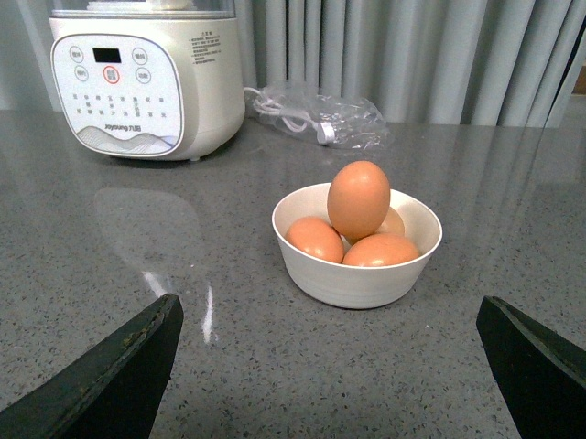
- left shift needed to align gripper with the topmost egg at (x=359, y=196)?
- No.
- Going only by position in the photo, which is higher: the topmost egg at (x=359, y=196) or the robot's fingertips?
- The topmost egg at (x=359, y=196).
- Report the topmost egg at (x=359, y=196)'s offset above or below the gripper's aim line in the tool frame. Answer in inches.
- Down 1.3 inches.
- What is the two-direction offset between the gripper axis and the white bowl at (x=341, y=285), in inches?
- Right 0.8 inches / down 3.1 inches.
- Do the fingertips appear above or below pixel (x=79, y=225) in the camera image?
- Below.
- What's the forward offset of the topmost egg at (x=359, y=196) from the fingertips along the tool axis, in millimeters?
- Approximately 137 millimeters.
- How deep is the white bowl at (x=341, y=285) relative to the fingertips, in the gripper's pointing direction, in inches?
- Approximately 4.0 inches.
